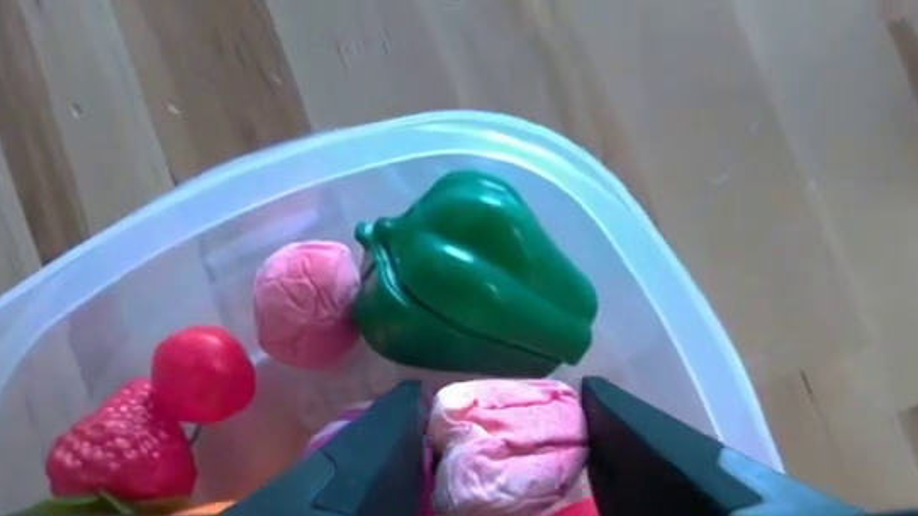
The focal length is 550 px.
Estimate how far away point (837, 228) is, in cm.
17.3
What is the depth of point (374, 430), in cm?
8.0
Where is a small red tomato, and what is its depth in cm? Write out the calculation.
Pixel: (202, 372)
Endpoints: (203, 326), (203, 425)
Size in pixels = 425 − 326 = 99 px
True size ≈ 2.4 cm
Distance from the camera = focal length × true size ÷ size in pixels = 550 × 2.4 ÷ 99 = 13.3 cm
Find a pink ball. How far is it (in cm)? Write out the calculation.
Pixel: (309, 302)
Endpoints: (306, 241), (306, 369)
Size in pixels = 369 − 241 = 128 px
True size ≈ 3.1 cm
Distance from the camera = focal length × true size ÷ size in pixels = 550 × 3.1 ÷ 128 = 13.3 cm
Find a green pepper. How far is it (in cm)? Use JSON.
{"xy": [472, 280], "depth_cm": 11.3}
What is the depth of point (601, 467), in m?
0.09
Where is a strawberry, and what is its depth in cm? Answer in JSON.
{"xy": [119, 447], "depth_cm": 12.7}
